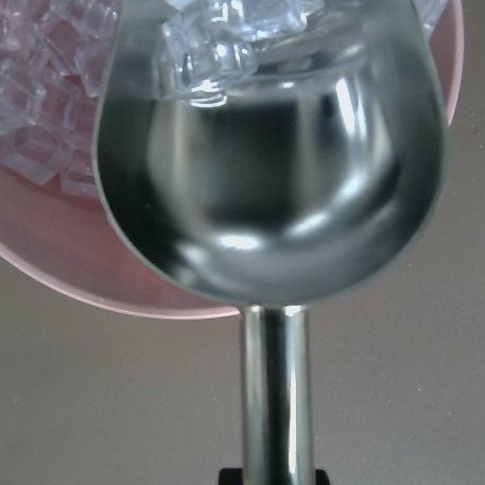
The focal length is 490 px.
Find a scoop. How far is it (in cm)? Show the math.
Location: (270, 197)
Edges: (117, 230), (417, 230)
Span in the image = 417 - 117 = 300 px
Actual span ≈ 8.4 cm
Depth = focal length × actual span / span in the image = 490 × 8.4 / 300 = 13.7 cm
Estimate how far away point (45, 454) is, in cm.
25.9
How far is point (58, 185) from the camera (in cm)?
22.0
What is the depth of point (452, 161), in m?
0.280
